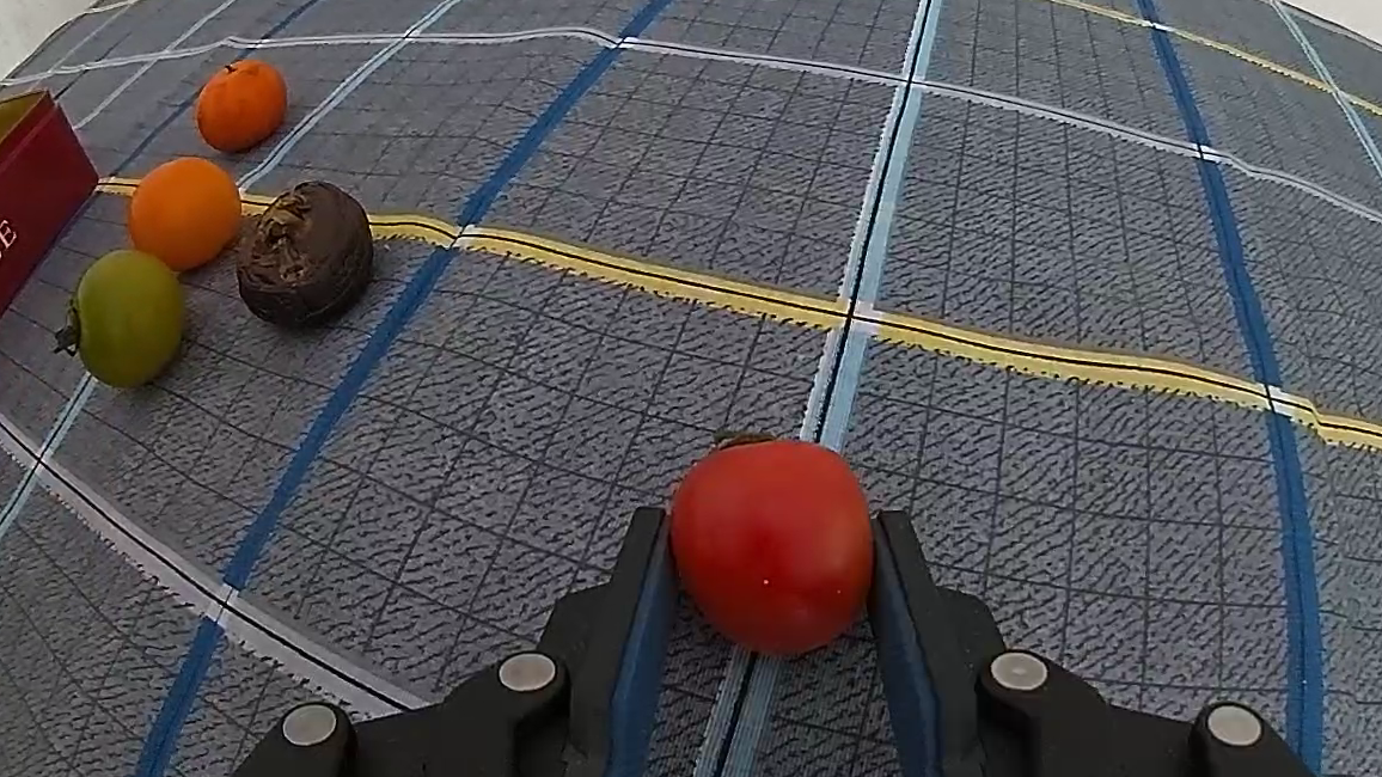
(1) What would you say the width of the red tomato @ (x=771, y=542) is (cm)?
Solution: 3.0 cm
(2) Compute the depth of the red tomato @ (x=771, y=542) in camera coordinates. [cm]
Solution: 10.2 cm
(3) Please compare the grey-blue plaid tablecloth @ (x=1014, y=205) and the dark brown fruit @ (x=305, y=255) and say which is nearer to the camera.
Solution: the dark brown fruit
